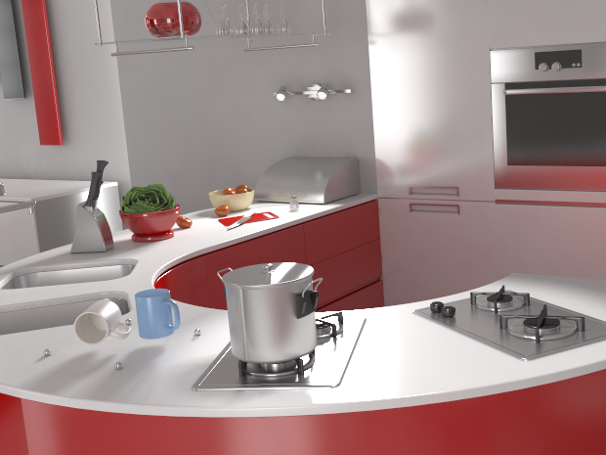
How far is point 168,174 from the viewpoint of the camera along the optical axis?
4.86 metres

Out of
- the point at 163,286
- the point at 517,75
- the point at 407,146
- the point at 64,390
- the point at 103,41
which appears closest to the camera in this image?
the point at 64,390

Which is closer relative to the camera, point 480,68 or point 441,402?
point 441,402

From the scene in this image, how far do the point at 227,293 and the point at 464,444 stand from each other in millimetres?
558

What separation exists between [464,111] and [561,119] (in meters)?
0.44

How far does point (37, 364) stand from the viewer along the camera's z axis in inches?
78.6

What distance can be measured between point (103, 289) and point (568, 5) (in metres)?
2.10

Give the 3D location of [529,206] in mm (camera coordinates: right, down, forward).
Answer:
(967, -88, 3641)

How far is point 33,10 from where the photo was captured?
18.0ft

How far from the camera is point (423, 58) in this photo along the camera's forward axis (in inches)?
150

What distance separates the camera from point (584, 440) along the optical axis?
1.71 meters

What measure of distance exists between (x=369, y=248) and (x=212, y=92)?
1.23m

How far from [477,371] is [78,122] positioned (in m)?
4.30

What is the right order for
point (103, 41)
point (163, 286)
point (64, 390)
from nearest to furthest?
1. point (64, 390)
2. point (163, 286)
3. point (103, 41)

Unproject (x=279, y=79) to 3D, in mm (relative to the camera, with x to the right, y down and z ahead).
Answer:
(-115, -727, 4292)

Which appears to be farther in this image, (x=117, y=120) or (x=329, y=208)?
(x=117, y=120)

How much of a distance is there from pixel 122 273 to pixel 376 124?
149 centimetres

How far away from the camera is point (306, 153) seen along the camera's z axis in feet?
14.0

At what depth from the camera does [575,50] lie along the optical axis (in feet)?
11.1

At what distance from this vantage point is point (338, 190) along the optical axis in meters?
3.98

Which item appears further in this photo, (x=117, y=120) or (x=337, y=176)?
(x=117, y=120)

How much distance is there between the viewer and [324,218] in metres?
3.73

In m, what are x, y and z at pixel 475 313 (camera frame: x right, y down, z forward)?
(0.42, 0.21, 2.07)
